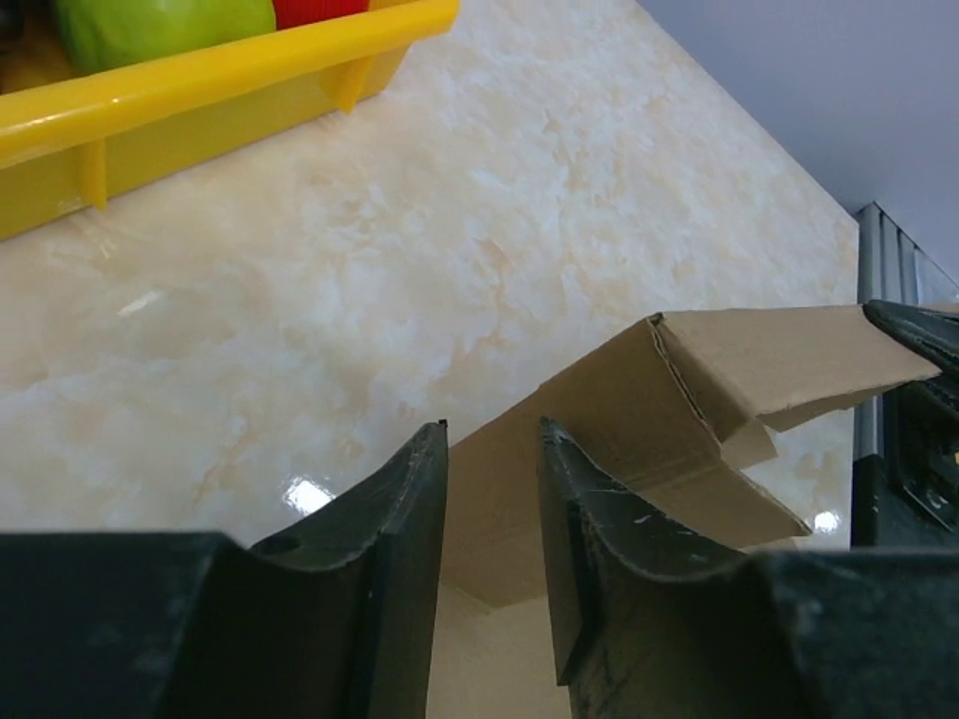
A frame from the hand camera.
If you push the green apple at (108, 33) sideways from its right side, as seen from the camera, does it move away from the gripper or toward the gripper? Answer: away from the gripper
Taking leftward in the camera view as positive, is the sideways position of the green apple at (108, 33) minus that of the gripper positive or negative? Answer: positive
To centre the box at (675, 405), which direction would be counterproductive to pan, left or right? Answer: left
